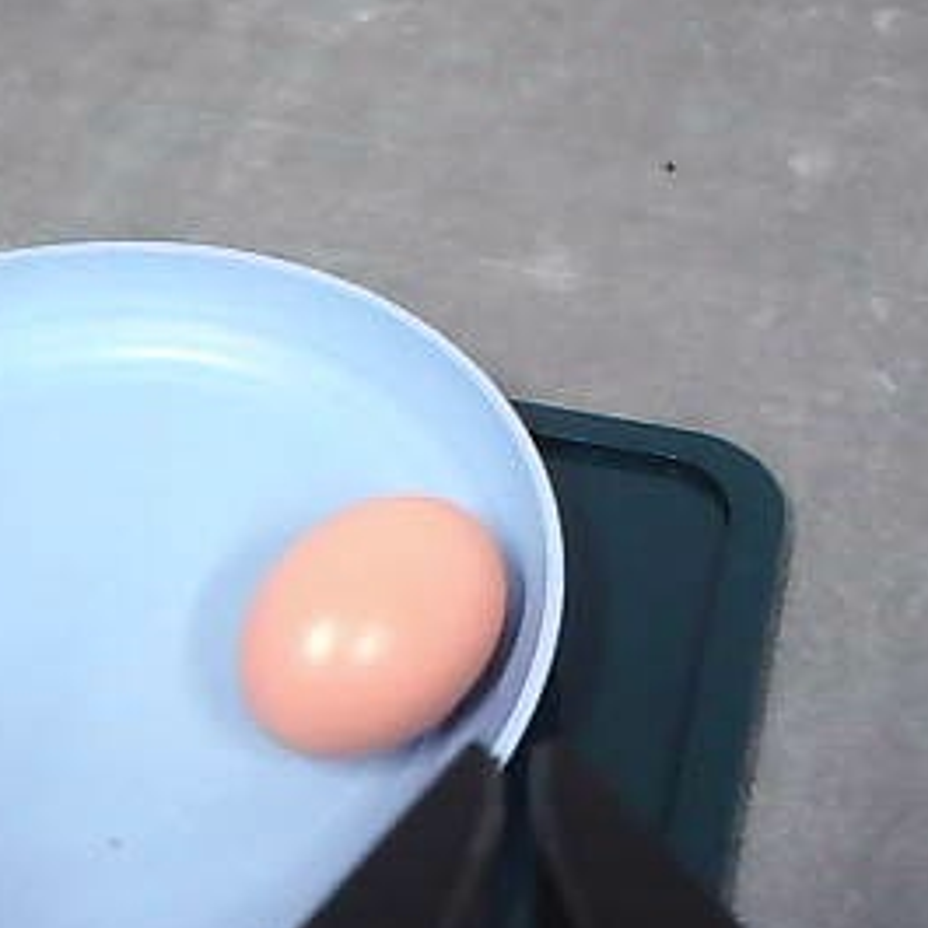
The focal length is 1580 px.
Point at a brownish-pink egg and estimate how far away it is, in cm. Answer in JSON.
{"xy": [376, 625], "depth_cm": 28.6}
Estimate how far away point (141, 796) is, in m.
0.302
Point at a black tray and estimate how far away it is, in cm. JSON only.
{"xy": [670, 516], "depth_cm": 35.8}
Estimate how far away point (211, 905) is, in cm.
28.4
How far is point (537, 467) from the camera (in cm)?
32.8
